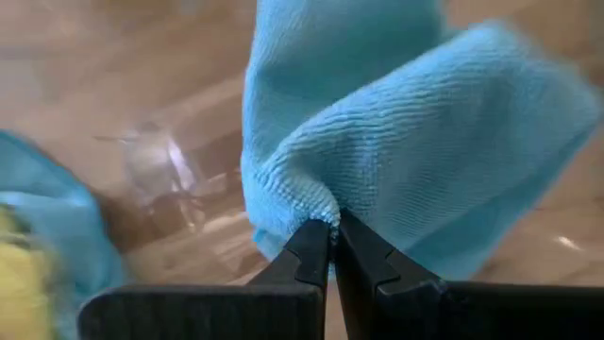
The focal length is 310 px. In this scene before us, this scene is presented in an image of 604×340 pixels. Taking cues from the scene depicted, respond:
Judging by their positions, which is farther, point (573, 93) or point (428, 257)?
point (428, 257)

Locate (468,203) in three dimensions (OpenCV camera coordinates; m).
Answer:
(0.068, 0.013, 0.127)

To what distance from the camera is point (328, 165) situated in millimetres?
100

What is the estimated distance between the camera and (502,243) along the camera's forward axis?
7.74 inches

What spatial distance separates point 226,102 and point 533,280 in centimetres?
22.9

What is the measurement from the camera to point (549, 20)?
0.18m

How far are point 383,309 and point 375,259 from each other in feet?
0.05

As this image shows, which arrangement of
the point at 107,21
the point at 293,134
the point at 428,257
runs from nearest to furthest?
the point at 293,134 → the point at 428,257 → the point at 107,21

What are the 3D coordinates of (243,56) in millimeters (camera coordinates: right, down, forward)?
(-37, -70, 182)

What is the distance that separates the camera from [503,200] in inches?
5.27

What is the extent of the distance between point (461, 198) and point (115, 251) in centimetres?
19.4

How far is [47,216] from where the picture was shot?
6.68 inches

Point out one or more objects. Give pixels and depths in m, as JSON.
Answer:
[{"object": "teal towel", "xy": [406, 161], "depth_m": 0.104}]

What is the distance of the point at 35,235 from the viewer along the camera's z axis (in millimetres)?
170

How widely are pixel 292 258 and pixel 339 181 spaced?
39 mm

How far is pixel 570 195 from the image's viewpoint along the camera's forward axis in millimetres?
193

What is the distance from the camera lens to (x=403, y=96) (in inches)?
3.73

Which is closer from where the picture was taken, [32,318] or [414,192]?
[414,192]
